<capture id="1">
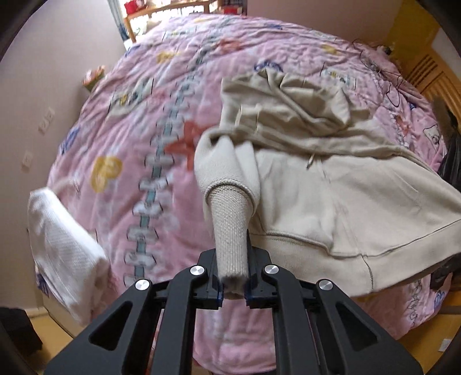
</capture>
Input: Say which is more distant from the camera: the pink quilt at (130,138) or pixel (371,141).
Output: pink quilt at (130,138)
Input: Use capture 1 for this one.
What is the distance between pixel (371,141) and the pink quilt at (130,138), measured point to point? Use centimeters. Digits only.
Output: 57
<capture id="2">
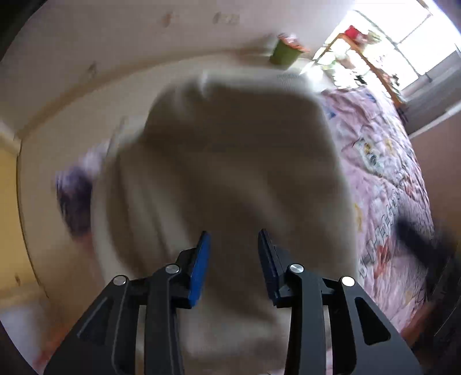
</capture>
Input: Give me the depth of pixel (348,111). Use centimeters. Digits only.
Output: 46
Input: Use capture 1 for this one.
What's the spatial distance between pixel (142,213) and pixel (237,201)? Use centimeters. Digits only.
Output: 37
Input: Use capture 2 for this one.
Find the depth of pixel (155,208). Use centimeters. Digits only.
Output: 16
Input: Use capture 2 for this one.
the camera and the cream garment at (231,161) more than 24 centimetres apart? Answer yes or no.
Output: no
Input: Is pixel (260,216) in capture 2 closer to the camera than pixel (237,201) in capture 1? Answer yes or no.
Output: no
